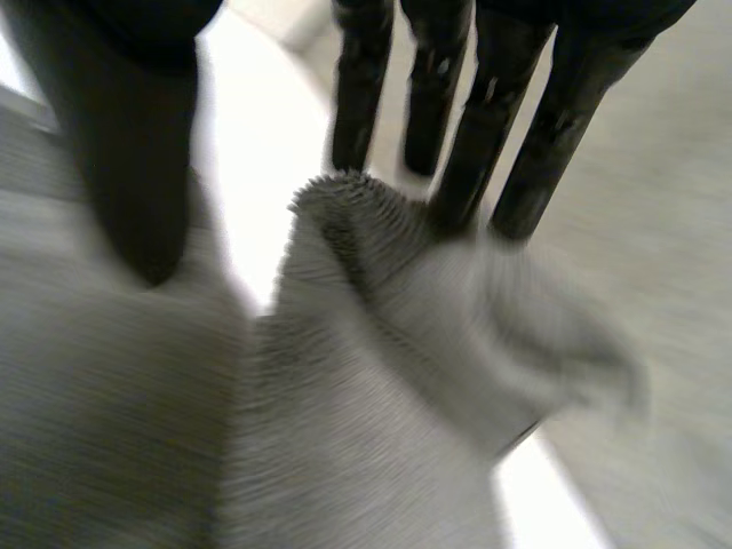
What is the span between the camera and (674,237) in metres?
0.536

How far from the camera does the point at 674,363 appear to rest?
53.1 centimetres

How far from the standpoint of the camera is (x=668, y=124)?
1.780 feet

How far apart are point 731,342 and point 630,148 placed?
0.255 metres

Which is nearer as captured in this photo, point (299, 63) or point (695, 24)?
point (695, 24)

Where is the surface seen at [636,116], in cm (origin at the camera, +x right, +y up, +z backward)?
(34.5, 19.5, -56.1)

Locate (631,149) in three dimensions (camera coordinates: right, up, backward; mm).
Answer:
(340, 153, -562)

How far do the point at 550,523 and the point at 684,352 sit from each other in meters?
0.253

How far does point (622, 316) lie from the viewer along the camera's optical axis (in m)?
0.561

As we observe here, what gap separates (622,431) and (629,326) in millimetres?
131

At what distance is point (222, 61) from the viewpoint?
0.590 metres

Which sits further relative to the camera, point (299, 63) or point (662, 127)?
point (299, 63)

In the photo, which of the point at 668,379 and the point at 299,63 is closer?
the point at 668,379

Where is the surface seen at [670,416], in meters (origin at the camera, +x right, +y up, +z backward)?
(0.367, -0.174, -0.531)

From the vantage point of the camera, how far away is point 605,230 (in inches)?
22.66

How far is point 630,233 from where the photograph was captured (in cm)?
56.0

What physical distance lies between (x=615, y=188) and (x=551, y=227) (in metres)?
0.090

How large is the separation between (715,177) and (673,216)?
0.193 feet

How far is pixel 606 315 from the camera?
57.2 centimetres

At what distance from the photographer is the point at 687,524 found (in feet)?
1.702

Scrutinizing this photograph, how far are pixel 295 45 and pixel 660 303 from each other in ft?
2.484
